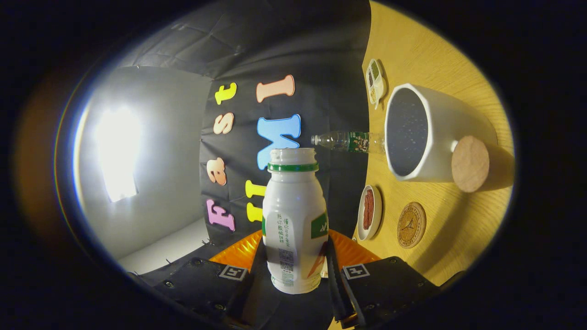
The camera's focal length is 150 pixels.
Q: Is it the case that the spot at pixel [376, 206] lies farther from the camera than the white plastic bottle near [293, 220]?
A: Yep.
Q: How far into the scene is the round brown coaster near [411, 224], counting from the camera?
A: 17.4 centimetres.
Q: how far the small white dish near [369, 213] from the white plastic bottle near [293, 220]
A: 36.8 centimetres.
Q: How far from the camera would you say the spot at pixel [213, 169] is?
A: 105.3 centimetres.
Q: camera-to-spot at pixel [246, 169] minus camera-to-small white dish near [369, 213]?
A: 56.8 centimetres.
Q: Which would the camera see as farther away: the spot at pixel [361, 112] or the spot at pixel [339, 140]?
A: The spot at pixel [361, 112].
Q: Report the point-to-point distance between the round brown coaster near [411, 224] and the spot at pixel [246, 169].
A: 93.4 centimetres.
